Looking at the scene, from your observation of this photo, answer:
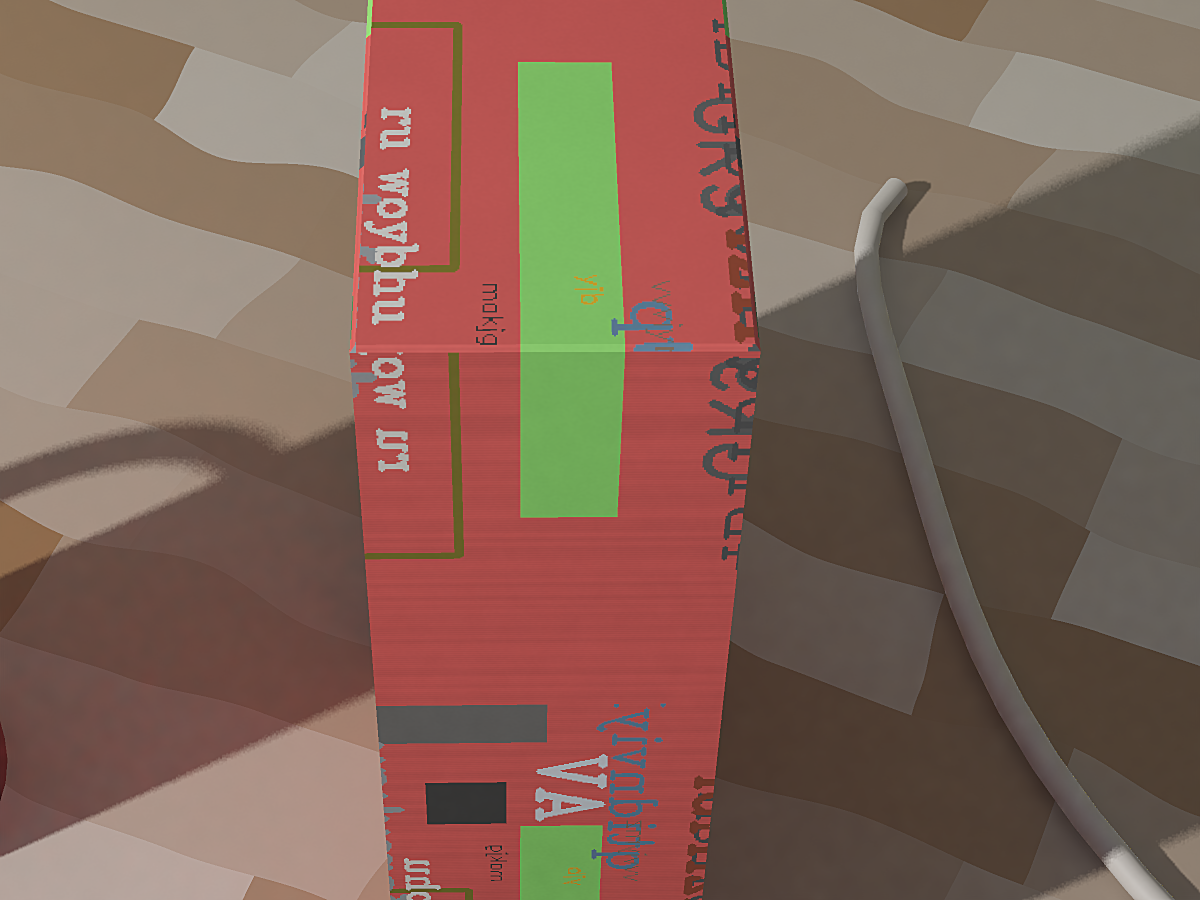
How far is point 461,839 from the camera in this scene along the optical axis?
447mm

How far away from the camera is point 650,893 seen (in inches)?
18.24

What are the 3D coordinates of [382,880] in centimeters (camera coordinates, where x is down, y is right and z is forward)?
(9.3, -4.7, 53.5)

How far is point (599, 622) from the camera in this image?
1.312ft

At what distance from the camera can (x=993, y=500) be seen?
0.610 meters

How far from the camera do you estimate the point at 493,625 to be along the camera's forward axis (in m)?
0.400

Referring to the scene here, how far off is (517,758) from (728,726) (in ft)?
0.467

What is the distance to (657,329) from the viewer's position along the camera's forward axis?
1.161ft

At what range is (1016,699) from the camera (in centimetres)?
56.2

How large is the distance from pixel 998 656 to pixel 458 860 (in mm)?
169

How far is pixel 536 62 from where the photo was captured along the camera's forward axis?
392 millimetres

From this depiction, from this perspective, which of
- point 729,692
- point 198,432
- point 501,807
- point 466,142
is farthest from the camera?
point 198,432

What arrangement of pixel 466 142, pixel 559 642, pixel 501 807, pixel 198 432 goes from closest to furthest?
pixel 466 142 < pixel 559 642 < pixel 501 807 < pixel 198 432

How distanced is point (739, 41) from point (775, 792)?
261 mm

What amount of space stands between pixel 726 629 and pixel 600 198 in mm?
76

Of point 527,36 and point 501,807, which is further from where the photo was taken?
point 501,807

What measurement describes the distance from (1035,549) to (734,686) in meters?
0.086

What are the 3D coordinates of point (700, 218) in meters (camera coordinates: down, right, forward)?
(-0.035, 0.015, 0.369)

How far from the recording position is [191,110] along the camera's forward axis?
698 mm

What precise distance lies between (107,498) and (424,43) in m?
0.241

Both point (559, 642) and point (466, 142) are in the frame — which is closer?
point (466, 142)

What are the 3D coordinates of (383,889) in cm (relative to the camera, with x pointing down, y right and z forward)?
(9.5, -4.7, 53.3)

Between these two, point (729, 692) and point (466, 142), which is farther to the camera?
point (729, 692)
